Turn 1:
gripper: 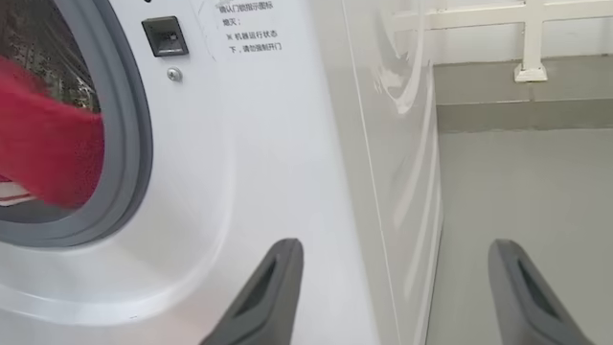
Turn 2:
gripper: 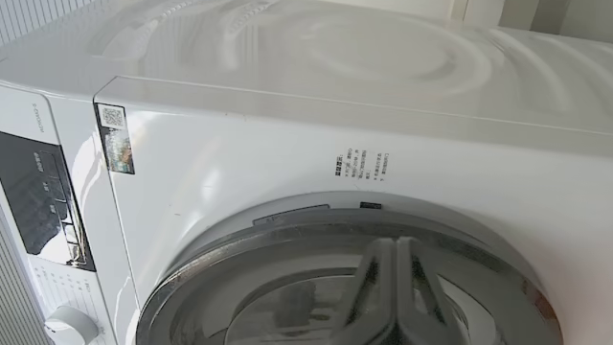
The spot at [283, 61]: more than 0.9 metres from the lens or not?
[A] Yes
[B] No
[B] No
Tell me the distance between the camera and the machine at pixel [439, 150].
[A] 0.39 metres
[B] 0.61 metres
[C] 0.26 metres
[A] 0.39 metres
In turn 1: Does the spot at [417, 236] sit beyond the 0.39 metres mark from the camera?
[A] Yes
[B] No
[A] Yes
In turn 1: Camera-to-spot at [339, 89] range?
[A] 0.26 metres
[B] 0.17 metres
[A] 0.26 metres
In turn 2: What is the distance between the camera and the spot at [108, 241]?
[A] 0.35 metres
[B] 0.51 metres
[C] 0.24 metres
[B] 0.51 metres
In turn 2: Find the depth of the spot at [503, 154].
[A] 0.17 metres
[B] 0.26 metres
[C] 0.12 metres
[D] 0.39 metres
[D] 0.39 metres
